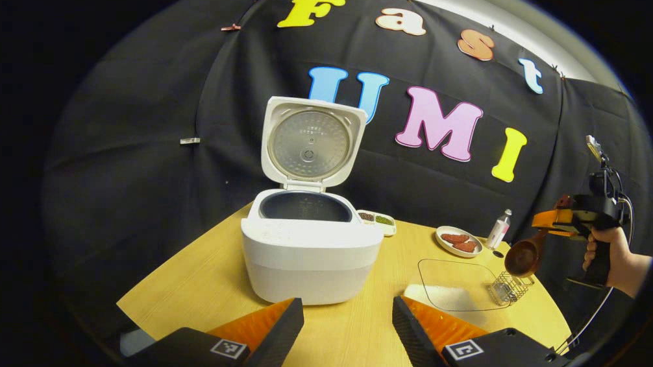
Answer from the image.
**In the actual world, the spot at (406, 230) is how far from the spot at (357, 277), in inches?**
19.4 inches

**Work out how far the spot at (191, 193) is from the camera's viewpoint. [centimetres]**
84.4 centimetres

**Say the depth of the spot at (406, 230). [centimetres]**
72.6 centimetres

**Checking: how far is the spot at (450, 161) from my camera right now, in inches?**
30.1 inches

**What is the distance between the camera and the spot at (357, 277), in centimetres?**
30.6 centimetres

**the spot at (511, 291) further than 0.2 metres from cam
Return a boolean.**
true

